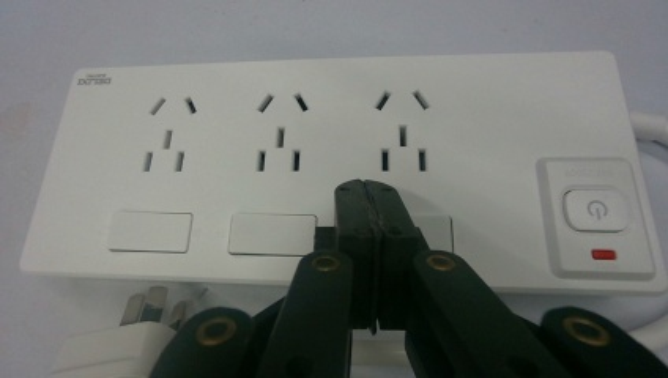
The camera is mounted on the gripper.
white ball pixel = White ball not found.
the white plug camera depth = 10.5 cm.
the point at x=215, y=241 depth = 11.7 cm.
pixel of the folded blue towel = Not found.
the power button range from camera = 10.6 cm.
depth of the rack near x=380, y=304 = Can't see any rack.
